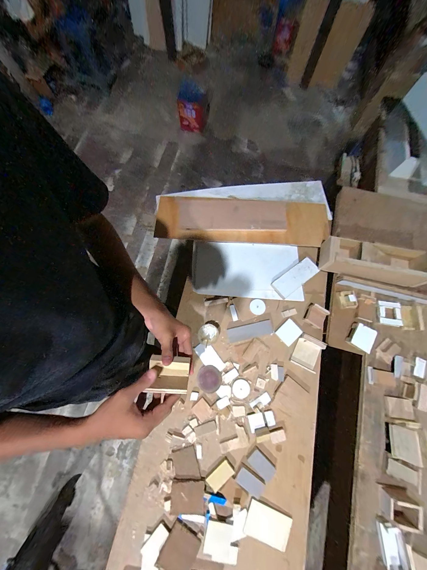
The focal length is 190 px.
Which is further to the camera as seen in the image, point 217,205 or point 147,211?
point 147,211

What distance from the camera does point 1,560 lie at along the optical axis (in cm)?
109.3

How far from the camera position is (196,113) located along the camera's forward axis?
4.963 feet

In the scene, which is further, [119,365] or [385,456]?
[385,456]

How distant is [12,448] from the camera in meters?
0.279

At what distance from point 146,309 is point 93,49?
88.51 inches

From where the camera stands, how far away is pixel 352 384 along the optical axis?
2.136 ft

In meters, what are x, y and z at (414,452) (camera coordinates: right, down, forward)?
(0.545, 0.453, 0.526)

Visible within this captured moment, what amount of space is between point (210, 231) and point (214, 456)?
747 millimetres

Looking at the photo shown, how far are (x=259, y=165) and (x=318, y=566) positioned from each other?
2658 millimetres

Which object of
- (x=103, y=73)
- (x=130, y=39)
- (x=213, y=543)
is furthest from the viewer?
(x=103, y=73)

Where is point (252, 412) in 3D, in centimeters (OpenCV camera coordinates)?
(12.4, 40.6, 61.9)

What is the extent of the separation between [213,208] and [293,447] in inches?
33.83

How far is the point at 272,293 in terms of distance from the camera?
712mm

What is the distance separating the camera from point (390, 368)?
2.072ft

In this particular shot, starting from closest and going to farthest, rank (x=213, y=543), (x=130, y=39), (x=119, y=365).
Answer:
(x=119, y=365)
(x=213, y=543)
(x=130, y=39)

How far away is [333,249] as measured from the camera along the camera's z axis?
668 mm

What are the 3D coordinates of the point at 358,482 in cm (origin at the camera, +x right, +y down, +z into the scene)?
(42.1, 57.4, 56.5)

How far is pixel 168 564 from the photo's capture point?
1.620ft

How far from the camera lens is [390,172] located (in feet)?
2.642

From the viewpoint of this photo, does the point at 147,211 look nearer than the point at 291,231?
No

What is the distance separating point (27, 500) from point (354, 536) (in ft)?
5.642

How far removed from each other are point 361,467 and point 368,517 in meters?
0.112
